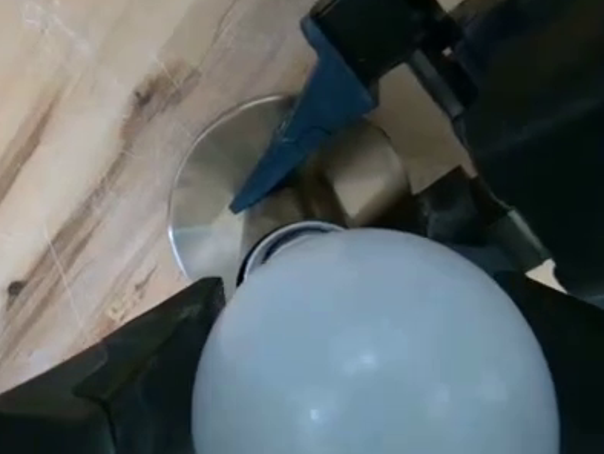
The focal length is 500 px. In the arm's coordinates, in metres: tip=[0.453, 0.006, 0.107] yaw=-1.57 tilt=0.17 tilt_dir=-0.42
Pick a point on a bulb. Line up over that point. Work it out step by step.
Bulb: pixel (376, 393)
Going straight down, the gripper lands at: (356, 304)
Gap right in the image ~ -0.005 m (measured in the arm's xy plane; from this camera angle, the point appears right of the landing spot)
Gap up in the image ~ 0.004 m
Image right, in the arm's axes = (cos(yaw), sin(yaw)) = (cos(-1.57), sin(-1.57)) = (0.001, -1.000)
Image up, in the arm's axes = (-sin(yaw), cos(yaw)) = (1.000, 0.001)
Move = gap right * image right + gap up * image up = -0.005 * (0.001, -1.000) + 0.004 * (1.000, 0.001) = (0.004, 0.005) m
Target = tip + move = (0.453, 0.006) + (0.004, 0.005) = (0.457, 0.011) m
Distance to move = sqrt(0.004**2 + 0.005**2) = 0.006 m
Lined up to begin with (within 0.02 m)? 0.006 < 0.02, so yes
